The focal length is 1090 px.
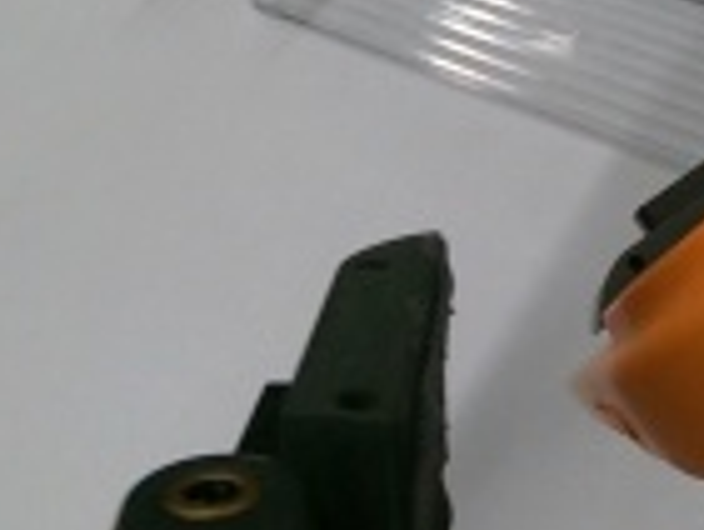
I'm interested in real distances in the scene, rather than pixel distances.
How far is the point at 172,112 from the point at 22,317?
9.6 centimetres

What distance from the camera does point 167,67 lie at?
0.43 metres

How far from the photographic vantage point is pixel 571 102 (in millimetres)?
398

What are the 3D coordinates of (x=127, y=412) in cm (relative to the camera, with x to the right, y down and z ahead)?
(-6.6, 4.5, 33.8)

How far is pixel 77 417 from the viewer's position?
33.9 cm

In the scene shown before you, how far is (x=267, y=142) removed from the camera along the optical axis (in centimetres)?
40.1

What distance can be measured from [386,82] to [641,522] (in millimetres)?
195

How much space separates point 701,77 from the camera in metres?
0.40

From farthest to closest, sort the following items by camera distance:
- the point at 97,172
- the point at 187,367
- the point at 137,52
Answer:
the point at 137,52 → the point at 97,172 → the point at 187,367

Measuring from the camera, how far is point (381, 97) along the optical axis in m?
0.41

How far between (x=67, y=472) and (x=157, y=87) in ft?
0.52

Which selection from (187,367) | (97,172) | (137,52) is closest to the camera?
(187,367)

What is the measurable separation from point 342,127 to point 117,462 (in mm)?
146

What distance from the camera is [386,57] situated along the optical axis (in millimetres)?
422

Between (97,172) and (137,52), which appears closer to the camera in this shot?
(97,172)

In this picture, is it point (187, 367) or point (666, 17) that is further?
point (666, 17)

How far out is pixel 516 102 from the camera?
0.40 meters

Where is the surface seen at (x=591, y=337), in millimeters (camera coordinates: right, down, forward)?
(76, 23, 337)

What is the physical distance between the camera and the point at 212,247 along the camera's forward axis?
14.71 inches

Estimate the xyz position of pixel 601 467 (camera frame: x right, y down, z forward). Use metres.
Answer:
(0.074, 0.060, 0.310)

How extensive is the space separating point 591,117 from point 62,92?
19.5 cm

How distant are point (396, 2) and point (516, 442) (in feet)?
0.65
